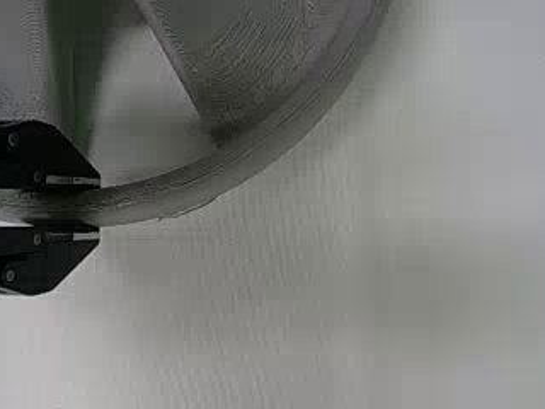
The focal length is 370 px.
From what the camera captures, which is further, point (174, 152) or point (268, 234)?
point (268, 234)

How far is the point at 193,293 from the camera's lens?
7.61 inches

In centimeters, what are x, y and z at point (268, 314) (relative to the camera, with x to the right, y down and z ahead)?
(-0.3, 5.8, 19.5)

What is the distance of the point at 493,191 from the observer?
0.670 feet

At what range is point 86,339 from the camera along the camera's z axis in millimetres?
190

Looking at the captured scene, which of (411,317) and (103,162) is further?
(411,317)

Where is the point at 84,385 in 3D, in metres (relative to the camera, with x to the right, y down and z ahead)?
(-0.101, 0.098, 0.189)

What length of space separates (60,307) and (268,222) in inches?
4.77

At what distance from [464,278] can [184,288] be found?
0.488 ft

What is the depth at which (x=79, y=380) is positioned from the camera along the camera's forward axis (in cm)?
18.9

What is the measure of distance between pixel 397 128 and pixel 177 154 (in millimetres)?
117

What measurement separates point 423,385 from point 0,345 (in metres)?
0.228

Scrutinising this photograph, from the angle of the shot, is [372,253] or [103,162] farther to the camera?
[372,253]

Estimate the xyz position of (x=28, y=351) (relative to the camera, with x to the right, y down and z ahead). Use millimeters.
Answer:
(-132, 80, 188)

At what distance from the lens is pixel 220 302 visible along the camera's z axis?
194 mm

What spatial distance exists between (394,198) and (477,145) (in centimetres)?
5.4

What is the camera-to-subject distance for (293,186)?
0.199m

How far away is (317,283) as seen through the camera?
19.7cm

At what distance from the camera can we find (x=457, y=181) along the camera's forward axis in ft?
0.668

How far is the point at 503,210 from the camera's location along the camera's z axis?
0.670 ft

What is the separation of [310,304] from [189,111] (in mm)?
117
